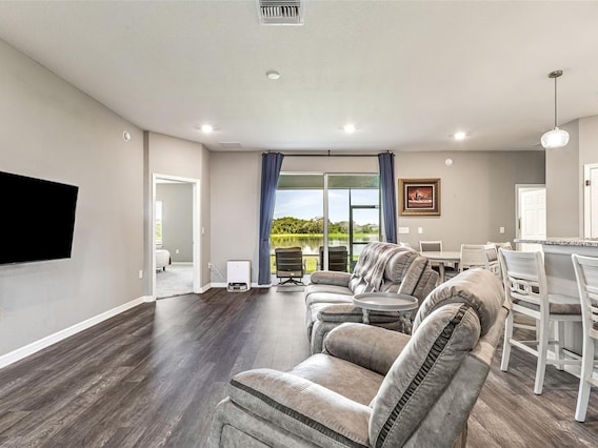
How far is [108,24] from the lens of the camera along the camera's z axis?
254 cm

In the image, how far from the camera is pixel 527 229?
6.45m

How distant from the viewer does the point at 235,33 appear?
2.63 meters

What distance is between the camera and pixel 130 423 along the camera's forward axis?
196 cm

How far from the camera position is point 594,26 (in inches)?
100.0

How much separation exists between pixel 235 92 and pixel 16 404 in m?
3.39

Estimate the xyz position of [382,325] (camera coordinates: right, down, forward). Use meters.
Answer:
(0.65, 0.79, 2.50)

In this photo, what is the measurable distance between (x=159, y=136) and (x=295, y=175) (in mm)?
2680

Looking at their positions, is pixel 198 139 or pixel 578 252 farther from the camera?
pixel 198 139

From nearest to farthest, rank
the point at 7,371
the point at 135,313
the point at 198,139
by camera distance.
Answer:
1. the point at 7,371
2. the point at 135,313
3. the point at 198,139

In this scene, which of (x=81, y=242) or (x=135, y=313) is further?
(x=135, y=313)

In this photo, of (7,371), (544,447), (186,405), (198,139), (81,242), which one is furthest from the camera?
(198,139)

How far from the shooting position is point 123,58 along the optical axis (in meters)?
3.03

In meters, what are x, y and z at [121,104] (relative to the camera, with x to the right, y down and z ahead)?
(-2.30, -1.55, 4.16)

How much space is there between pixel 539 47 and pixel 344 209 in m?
4.30

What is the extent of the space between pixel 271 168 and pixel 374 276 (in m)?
3.96

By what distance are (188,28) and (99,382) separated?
2875mm

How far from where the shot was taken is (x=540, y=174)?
6626mm

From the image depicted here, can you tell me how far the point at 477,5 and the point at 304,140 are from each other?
3727 mm

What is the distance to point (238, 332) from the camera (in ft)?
12.0

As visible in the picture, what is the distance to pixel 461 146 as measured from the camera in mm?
6326

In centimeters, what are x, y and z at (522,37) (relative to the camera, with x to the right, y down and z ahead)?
(187, -156, 267)

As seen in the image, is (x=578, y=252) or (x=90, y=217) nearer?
(x=578, y=252)
